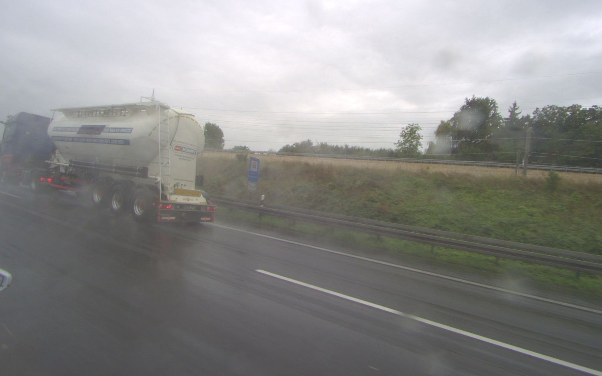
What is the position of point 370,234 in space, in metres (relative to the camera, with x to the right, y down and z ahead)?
(3.15, 1.73, 14.39)

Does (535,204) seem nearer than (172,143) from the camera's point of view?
No

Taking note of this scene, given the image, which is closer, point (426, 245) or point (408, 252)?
point (408, 252)

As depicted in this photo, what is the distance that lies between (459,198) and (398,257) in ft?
22.5

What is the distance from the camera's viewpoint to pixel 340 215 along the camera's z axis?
42.5ft

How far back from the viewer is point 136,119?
33.9 feet

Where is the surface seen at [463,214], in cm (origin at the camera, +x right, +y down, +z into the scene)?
(725, 78, 1394)

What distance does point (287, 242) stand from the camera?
10.1 metres

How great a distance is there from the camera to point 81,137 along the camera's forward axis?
12.0 meters

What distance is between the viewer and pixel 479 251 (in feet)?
33.1

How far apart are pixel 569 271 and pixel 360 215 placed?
809cm

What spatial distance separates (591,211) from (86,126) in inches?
811

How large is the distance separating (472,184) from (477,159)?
61001 mm

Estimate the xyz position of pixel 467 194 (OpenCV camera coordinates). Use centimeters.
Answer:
(847, -11, 1590)

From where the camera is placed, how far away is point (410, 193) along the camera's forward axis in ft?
55.3

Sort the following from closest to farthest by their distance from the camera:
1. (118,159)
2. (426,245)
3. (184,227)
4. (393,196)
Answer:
(184,227) → (118,159) → (426,245) → (393,196)

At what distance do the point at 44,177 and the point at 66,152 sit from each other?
160cm

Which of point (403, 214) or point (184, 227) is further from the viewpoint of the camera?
point (403, 214)

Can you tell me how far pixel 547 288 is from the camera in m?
9.40

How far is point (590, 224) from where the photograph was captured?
39.7 ft

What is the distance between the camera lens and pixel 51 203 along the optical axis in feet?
42.9

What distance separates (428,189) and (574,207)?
20.3 ft

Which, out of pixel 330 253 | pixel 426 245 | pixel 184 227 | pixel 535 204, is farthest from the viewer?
pixel 535 204
